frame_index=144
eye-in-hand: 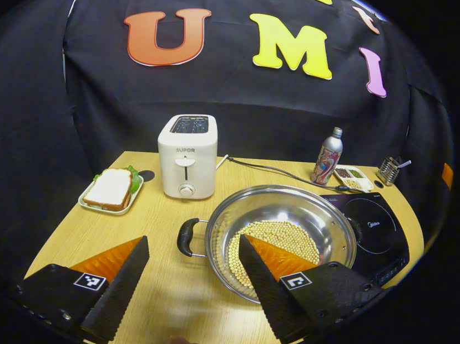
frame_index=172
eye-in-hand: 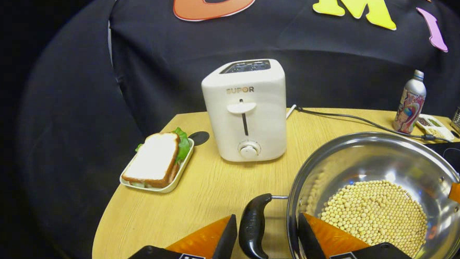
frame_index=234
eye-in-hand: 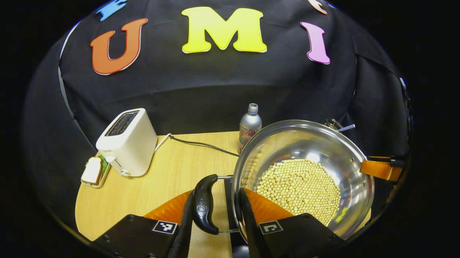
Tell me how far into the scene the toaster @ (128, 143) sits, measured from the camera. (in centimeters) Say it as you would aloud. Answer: twenty-six centimetres
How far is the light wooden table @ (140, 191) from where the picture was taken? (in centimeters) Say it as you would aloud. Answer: twenty-seven centimetres
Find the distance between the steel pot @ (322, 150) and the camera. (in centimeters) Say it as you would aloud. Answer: twenty-two centimetres
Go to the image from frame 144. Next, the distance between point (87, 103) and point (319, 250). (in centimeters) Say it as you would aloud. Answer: eighty-four centimetres
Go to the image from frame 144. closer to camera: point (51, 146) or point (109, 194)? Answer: point (109, 194)
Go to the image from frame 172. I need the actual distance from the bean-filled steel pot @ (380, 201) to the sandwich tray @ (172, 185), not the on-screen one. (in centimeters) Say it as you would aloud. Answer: thirty centimetres
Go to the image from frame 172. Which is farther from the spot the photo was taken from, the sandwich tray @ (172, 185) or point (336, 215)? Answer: the sandwich tray @ (172, 185)
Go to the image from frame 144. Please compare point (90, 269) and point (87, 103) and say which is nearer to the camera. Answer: point (90, 269)
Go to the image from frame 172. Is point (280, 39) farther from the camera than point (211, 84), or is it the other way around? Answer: point (280, 39)
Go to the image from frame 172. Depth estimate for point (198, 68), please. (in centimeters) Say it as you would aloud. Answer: fifty centimetres
